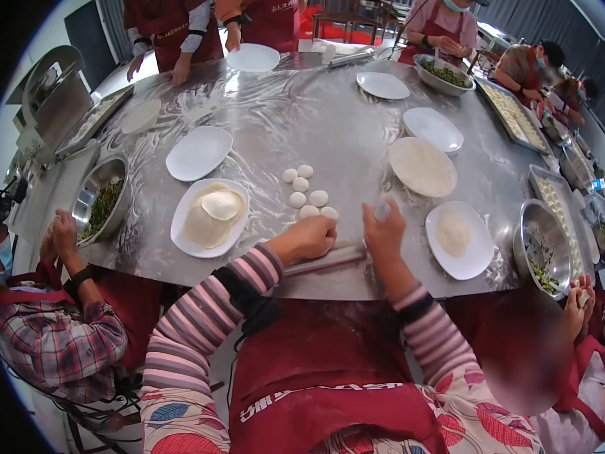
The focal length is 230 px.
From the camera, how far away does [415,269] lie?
43.2 centimetres

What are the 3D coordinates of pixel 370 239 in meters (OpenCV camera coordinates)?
(0.108, 0.020, 0.358)

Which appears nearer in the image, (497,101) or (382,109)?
(382,109)

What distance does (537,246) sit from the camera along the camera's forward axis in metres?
0.429

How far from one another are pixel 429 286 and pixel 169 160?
70.7 cm

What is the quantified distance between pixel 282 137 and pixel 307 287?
38.1cm

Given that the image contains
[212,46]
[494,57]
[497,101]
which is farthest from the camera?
[494,57]

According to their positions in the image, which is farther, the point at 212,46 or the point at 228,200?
the point at 212,46

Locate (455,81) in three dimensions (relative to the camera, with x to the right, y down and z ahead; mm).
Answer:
(662, -667, 720)

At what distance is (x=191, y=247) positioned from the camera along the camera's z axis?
438 mm

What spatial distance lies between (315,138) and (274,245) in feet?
1.190

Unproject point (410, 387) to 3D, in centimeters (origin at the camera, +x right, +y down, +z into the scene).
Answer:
(14.8, 23.3, 24.9)

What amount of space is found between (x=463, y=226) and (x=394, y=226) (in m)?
0.246

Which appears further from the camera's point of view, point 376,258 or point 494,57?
point 494,57

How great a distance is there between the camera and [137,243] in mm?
470

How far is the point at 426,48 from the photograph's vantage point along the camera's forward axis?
805 millimetres

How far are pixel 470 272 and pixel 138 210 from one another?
32.78 inches

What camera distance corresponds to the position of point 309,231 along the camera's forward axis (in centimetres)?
34.7

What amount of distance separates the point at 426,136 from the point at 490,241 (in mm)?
317

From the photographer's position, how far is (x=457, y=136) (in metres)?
0.524

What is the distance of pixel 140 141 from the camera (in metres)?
0.626

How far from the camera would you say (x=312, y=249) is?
1.138ft

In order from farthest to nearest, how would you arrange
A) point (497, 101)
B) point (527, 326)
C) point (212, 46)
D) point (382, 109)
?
point (212, 46) → point (497, 101) → point (382, 109) → point (527, 326)
